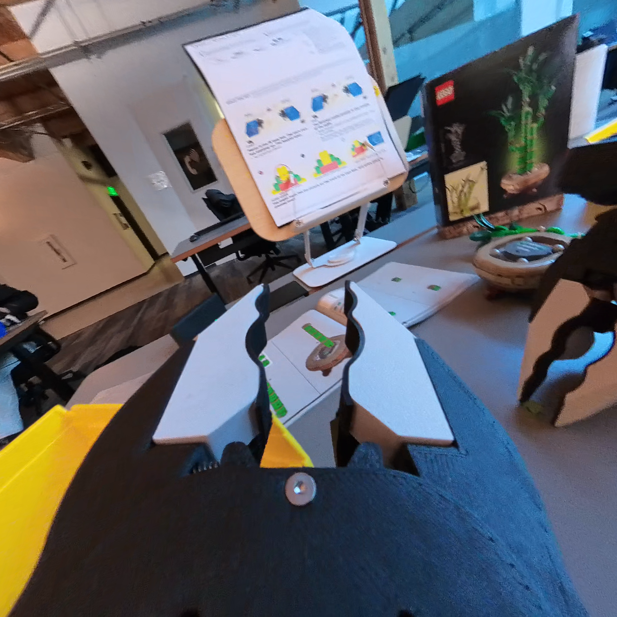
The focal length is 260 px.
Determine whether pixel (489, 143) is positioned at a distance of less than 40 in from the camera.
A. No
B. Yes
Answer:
B.
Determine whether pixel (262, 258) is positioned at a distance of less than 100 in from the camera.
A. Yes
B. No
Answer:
B.
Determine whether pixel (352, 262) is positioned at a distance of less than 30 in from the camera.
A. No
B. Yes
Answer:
B.
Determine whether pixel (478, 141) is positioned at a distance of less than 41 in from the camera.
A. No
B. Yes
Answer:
B.
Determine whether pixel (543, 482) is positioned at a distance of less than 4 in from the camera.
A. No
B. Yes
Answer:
A.
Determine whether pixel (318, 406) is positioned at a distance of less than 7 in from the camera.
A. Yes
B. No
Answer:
B.
